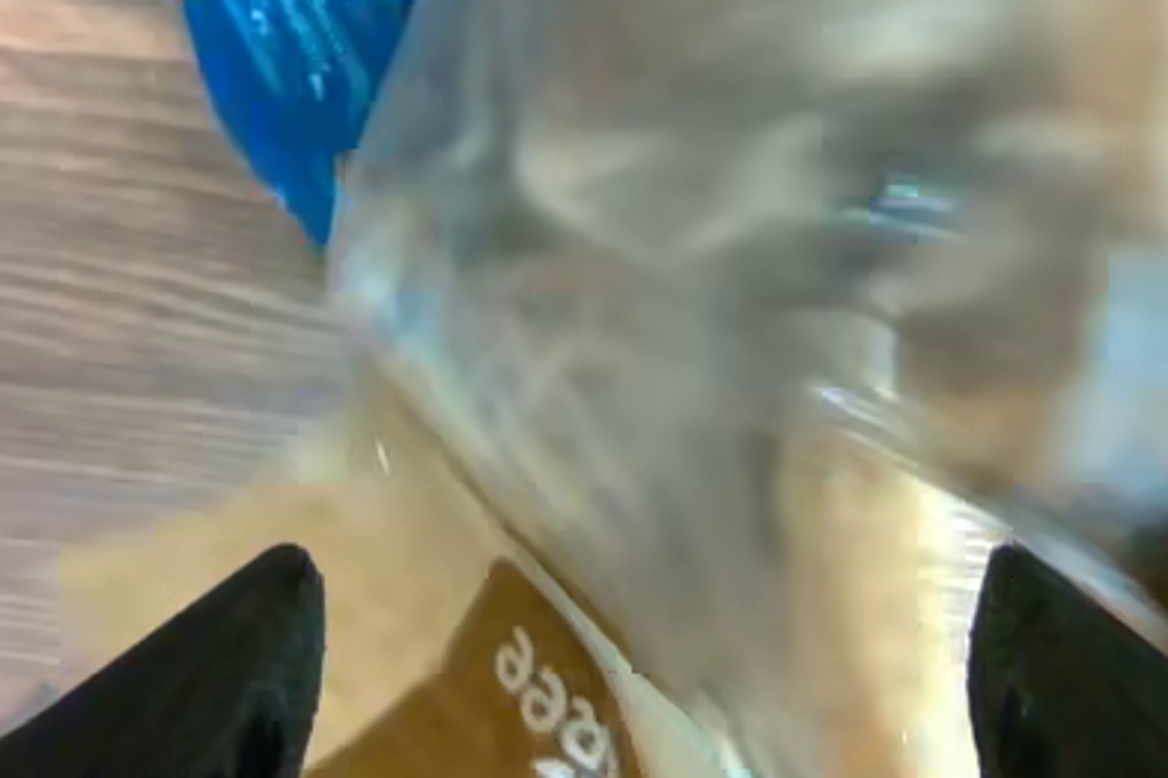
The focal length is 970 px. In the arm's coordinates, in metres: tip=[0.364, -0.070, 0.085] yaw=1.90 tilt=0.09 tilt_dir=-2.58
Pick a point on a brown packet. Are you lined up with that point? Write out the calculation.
Brown packet: at (528, 690)
Where the gripper would land: (641, 272)
Offset right in the picture ≈ -0.016 m
Offset up in the picture ≈ -0.049 m
Picture right, in the arm's axes = (cos(yaw), sin(yaw)) = (cos(1.90), sin(1.90)) = (-0.323, 0.946)
Picture up, in the arm's axes = (-sin(yaw), cos(yaw)) = (-0.946, -0.323)
Move = offset right * picture right + offset up * picture up = -0.016 * (-0.323, 0.946) + (-0.049) * (-0.946, -0.323) = (0.052, 0.001) m
Target = tip + move = (0.364, -0.070) + (0.052, 0.001) = (0.416, -0.069) m
Distance to move = sqrt(0.052^2 + 0.001^2) = 0.052 m
Lined up (within 0.02 m)? 0.052 >= 0.02, so no
